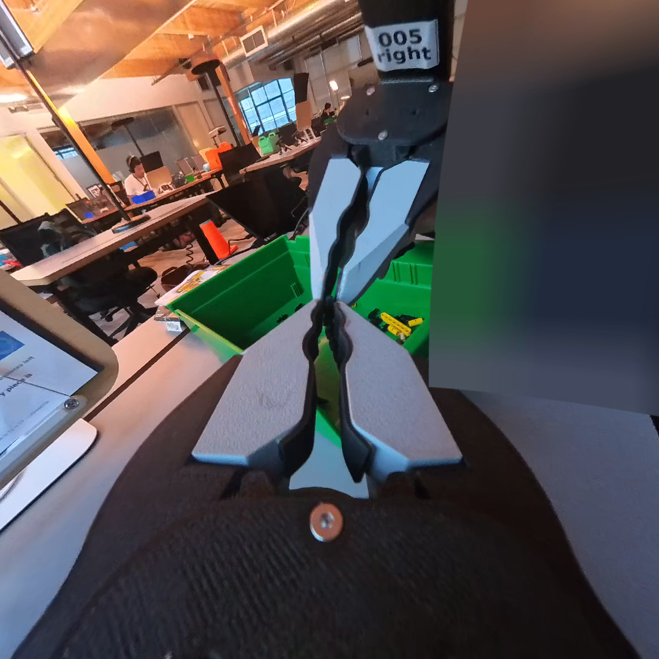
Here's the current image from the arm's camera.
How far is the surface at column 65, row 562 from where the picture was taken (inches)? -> approx. 9.3 in
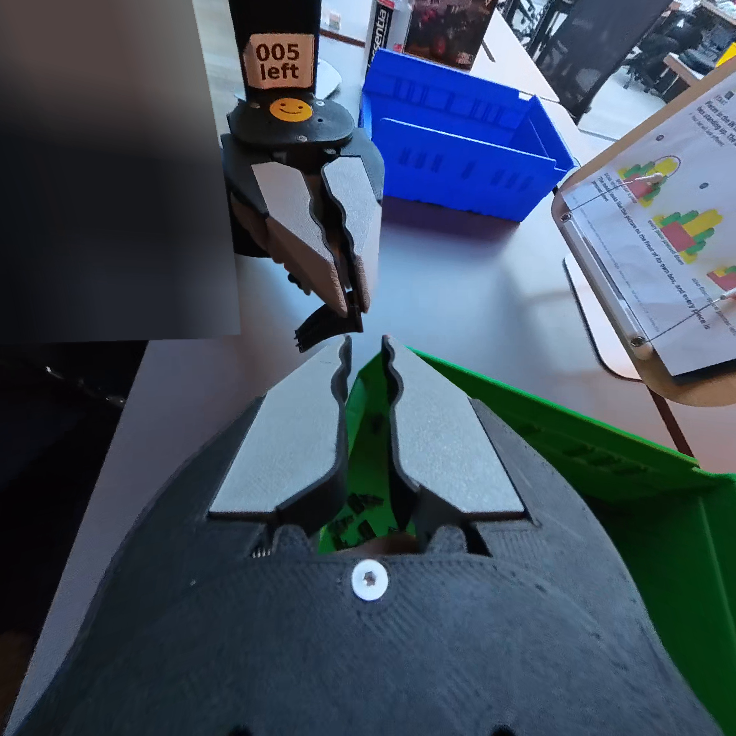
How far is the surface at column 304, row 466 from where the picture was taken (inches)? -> approx. 2.9 in
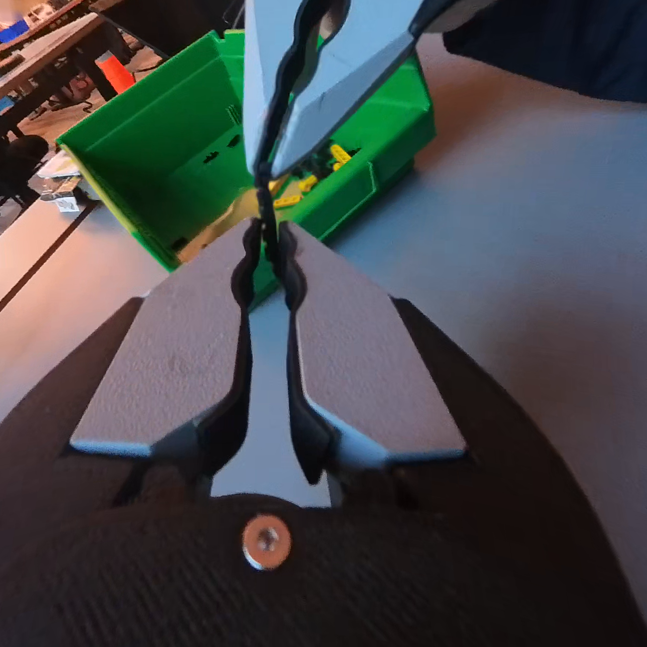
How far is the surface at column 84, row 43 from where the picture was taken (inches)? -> approx. 60.0 in
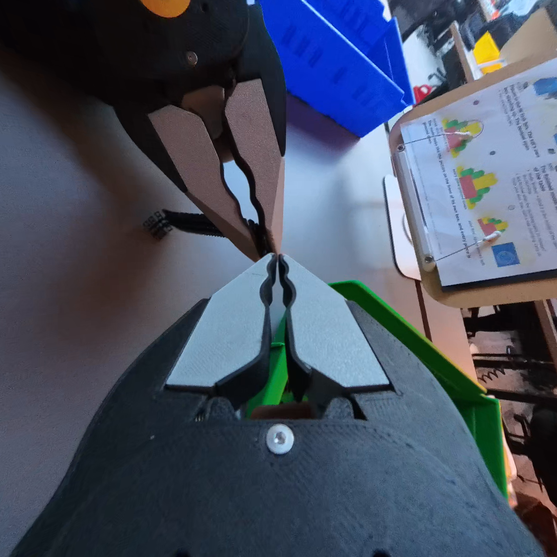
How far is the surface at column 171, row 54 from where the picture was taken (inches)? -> approx. 4.5 in
